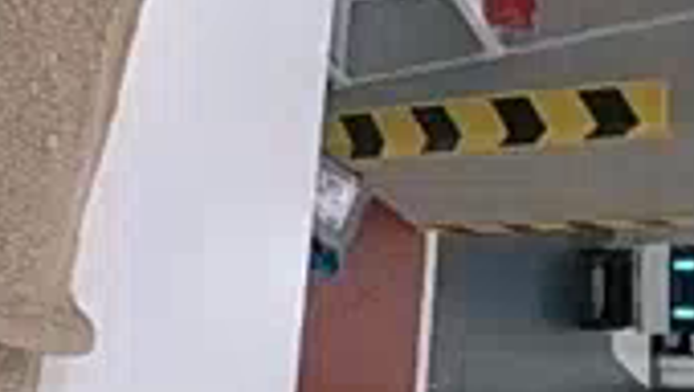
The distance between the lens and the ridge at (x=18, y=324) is 233 millimeters.
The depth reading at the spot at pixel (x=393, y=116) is 2183 millimeters.
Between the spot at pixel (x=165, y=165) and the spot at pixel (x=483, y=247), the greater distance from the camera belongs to the spot at pixel (x=483, y=247).
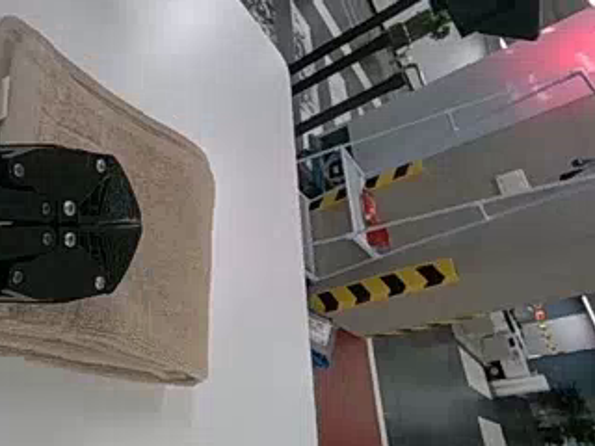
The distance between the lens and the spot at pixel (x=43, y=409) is 201 millimeters.
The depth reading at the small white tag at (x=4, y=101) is 195 millimeters.
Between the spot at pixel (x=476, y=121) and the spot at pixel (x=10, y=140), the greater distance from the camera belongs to the spot at pixel (x=476, y=121).
